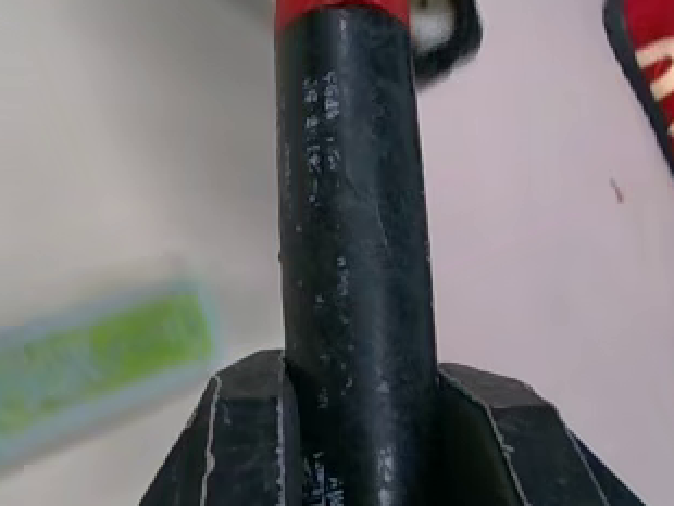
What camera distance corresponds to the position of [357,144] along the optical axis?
3.83 inches

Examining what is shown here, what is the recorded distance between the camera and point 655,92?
1.786ft

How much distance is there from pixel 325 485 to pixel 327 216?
0.029m

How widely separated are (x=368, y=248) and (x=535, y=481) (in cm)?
3.1

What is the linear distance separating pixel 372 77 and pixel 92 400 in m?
0.114

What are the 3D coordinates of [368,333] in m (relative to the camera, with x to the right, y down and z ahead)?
(0.003, 0.008, 0.086)

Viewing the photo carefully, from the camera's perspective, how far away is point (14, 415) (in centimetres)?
16.9

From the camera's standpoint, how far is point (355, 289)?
0.291ft

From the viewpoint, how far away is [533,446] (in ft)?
0.245

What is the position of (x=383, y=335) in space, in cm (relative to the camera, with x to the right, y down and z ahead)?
(0.5, 0.8, 8.7)

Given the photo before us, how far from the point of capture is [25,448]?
0.169 m

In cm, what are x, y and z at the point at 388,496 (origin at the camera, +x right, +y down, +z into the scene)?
(0.5, 2.3, 7.9)

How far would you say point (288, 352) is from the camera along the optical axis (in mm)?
91

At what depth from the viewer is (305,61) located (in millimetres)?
102

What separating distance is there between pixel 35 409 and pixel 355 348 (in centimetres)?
11.1

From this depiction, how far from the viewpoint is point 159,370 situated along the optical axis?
0.200 meters
